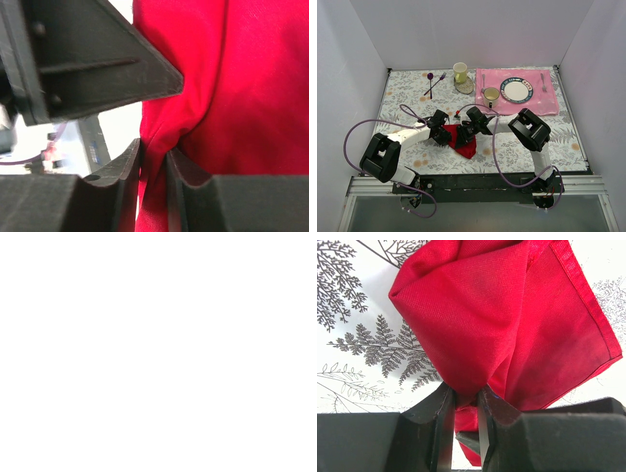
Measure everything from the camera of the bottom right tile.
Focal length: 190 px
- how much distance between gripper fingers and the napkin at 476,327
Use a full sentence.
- The napkin at 476,327 sits 61 millimeters from the gripper's fingertips.
